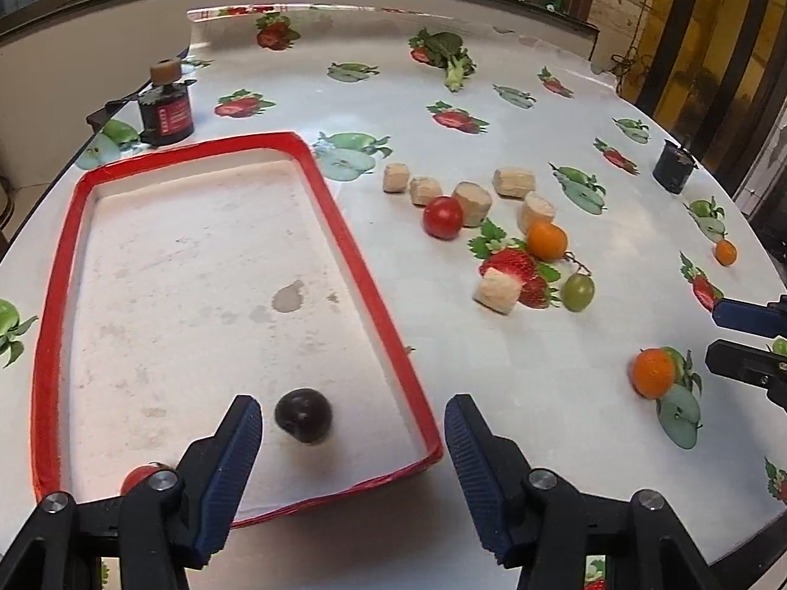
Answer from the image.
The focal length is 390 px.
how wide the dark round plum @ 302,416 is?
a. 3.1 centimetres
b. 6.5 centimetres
a

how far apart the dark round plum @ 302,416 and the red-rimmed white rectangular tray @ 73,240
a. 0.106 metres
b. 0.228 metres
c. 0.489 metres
b

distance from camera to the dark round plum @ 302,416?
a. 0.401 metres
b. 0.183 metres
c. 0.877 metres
b

